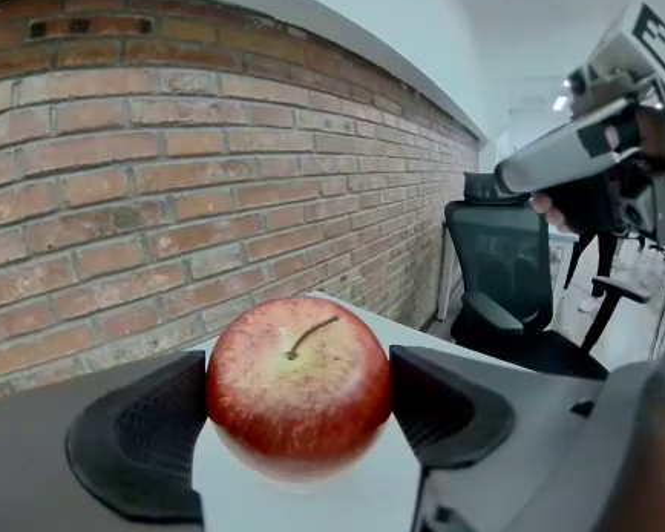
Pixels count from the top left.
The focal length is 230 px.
Input: How far is the apple at (299, 379) away from the spot at pixel (489, 66), in inches? Round it. Tell me briefly.
Output: Roughly 140 inches in a straight line.
Input: How far is the spot at pixel (104, 244) away from the spot at pixel (316, 68), in inches? Round it. Tell me briefly.
Output: Roughly 25 inches in a straight line.
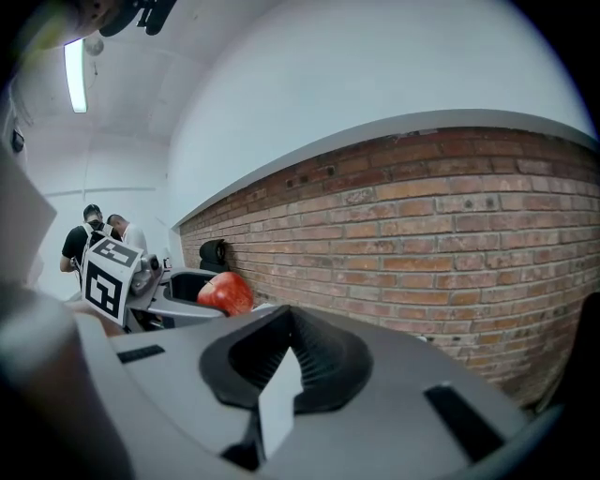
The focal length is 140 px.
Input: How far is the spot at pixel (307, 129) away from the spot at pixel (196, 248), in inches? Round it. Tell me briefly.
Output: Roughly 67 inches in a straight line.
Input: How far is the spot at pixel (251, 121) away from the apple at (225, 292), in inches? Round it. Tell me briefly.
Output: Roughly 27 inches in a straight line.
